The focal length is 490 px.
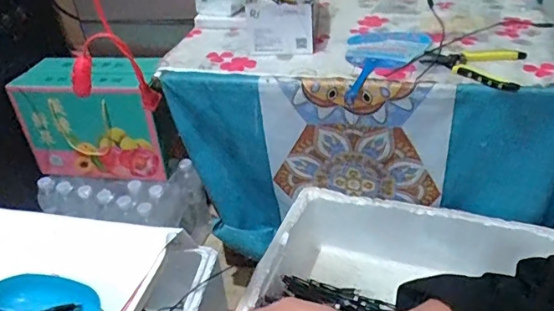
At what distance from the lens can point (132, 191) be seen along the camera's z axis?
43.17 inches

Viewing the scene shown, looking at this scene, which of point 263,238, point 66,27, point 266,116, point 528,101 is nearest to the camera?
point 528,101

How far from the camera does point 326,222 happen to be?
0.955 m

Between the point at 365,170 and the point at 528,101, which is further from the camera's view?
the point at 365,170

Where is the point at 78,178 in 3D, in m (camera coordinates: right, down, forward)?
(-0.462, 0.053, 1.136)

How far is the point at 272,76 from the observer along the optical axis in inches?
32.26

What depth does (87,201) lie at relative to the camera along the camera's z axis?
3.619ft

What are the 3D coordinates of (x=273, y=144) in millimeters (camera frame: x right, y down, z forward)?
(-7, -21, 896)

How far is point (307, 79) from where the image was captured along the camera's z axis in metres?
0.795

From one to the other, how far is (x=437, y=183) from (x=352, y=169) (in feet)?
0.497

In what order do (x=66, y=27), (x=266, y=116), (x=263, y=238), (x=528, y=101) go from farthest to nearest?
(x=66, y=27)
(x=263, y=238)
(x=266, y=116)
(x=528, y=101)

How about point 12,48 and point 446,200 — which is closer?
point 446,200

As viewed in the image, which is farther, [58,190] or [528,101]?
[58,190]

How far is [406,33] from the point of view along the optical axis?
0.912m

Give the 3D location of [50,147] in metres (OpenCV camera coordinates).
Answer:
(-0.508, -0.018, 1.098)

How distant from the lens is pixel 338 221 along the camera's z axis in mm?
945

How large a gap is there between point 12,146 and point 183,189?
15.53 inches

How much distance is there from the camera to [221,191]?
98.7 cm

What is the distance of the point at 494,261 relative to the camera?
2.820ft

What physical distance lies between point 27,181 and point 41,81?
259mm

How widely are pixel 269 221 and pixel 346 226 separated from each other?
6.77 inches

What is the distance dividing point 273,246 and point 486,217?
0.374 meters

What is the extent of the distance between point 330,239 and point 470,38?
1.506 feet
